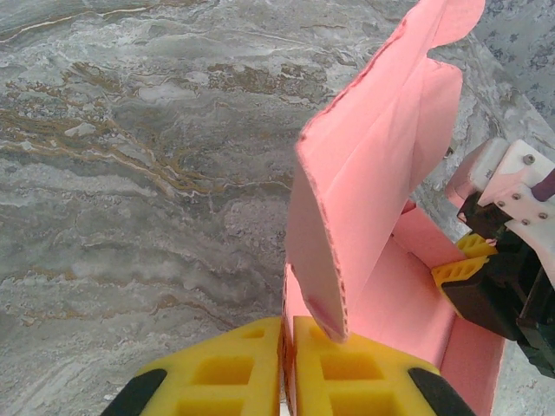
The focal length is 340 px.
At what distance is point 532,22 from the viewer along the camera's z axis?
0.516 metres

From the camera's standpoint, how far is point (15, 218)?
0.559ft

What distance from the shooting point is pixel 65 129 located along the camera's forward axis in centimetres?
19.8

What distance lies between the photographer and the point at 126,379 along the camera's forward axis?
6.52 inches

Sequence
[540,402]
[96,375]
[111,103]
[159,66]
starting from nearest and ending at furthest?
[96,375] → [111,103] → [159,66] → [540,402]

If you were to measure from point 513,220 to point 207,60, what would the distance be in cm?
23.5

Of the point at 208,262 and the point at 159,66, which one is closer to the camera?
the point at 208,262

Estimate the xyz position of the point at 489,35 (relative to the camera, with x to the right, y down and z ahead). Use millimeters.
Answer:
(345, -287, 558)

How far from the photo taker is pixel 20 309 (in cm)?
15.8

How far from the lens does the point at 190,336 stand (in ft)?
0.610

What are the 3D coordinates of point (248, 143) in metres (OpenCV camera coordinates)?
(-0.025, -0.048, 0.253)

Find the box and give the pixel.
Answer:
(373, 173)

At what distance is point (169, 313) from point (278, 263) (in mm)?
75

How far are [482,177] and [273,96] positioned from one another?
0.172 meters

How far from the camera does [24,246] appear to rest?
168 millimetres

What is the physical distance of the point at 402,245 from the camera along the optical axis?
0.853 feet

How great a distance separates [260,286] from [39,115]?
16.5 centimetres
